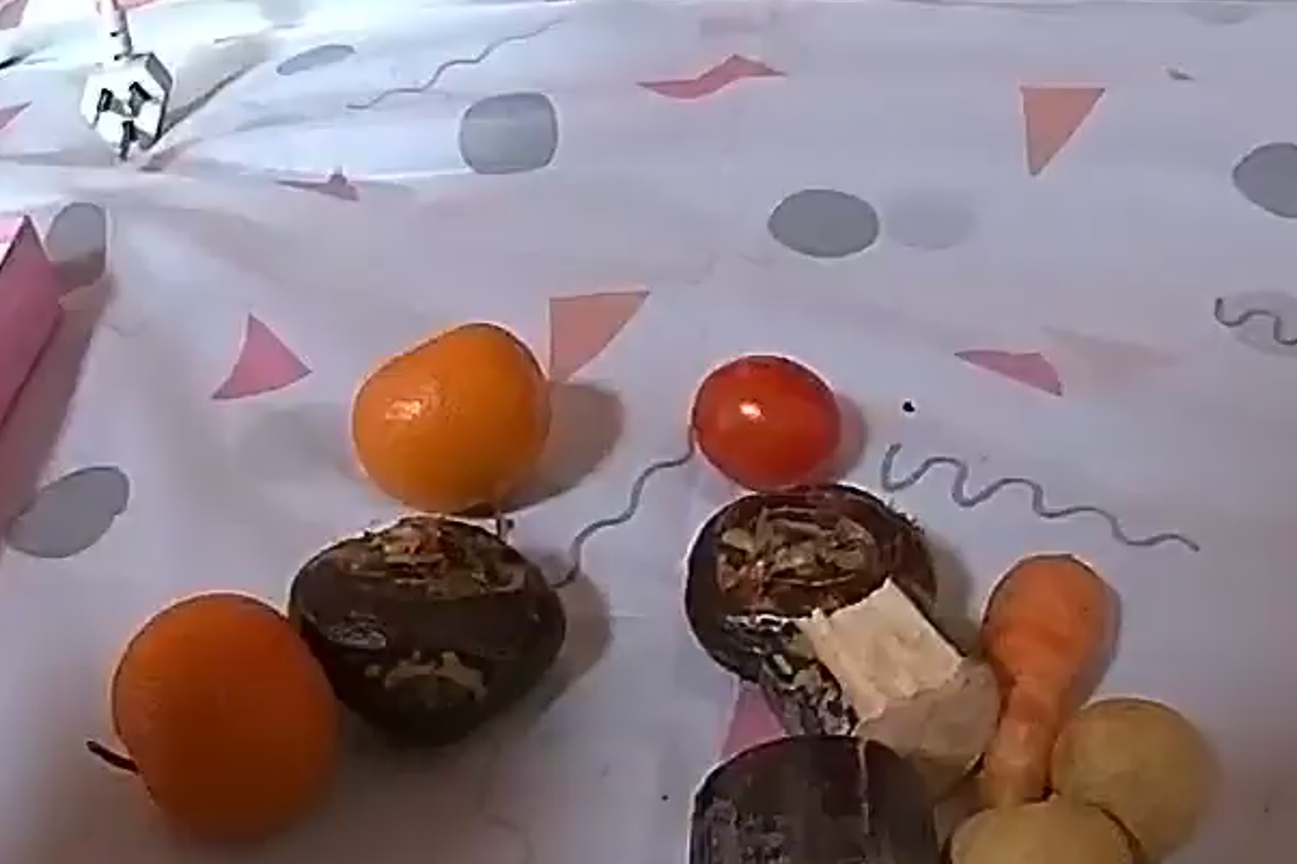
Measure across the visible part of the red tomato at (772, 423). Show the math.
Physical span: about 3.0 cm
Edges: (692, 423), (841, 423)
Span in the image = 841 - 692 = 149 px
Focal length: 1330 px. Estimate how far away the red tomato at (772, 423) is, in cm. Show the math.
Depth = focal length * physical span / span in the image = 1330 * 3.0 / 149 = 26.8 cm
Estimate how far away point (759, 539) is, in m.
0.231
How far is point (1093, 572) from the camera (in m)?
0.236
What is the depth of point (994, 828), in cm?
18.5
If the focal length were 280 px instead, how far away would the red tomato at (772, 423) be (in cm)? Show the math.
Depth = focal length * physical span / span in the image = 280 * 3.0 / 149 = 5.6 cm
